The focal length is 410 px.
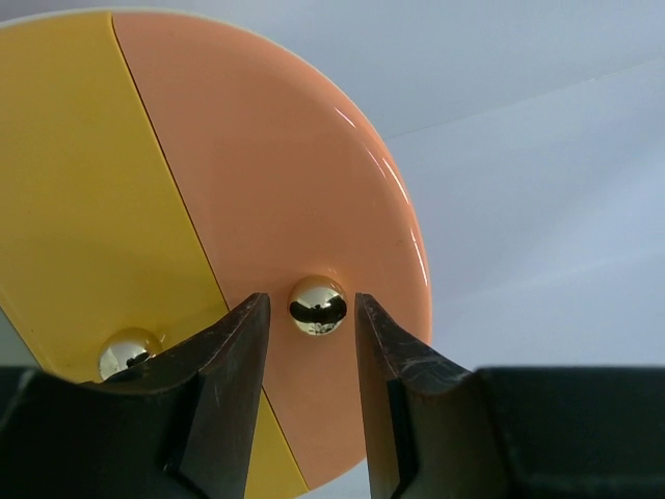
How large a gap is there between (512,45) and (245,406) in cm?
47.7

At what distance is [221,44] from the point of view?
0.126 m

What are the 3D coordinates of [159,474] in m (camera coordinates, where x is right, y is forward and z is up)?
(-0.025, 0.060, -0.033)

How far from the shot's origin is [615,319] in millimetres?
536

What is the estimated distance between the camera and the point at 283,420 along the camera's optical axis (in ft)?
0.597

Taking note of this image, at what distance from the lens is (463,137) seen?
1.834ft

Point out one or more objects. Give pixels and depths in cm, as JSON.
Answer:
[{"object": "gold knob", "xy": [316, 306], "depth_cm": 14.8}]

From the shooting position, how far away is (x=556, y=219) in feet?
1.801

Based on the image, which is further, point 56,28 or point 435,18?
point 435,18

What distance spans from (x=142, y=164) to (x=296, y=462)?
14.9cm

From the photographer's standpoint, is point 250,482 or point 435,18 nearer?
point 250,482

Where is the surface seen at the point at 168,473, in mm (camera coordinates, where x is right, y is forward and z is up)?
(-24, 62, -34)

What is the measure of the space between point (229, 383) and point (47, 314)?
103mm

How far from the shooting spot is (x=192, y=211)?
14.3cm

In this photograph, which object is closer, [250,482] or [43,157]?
[43,157]

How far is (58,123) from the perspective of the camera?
12.9 cm

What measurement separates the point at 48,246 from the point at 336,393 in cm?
12.6

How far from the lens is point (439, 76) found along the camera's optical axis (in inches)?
17.50
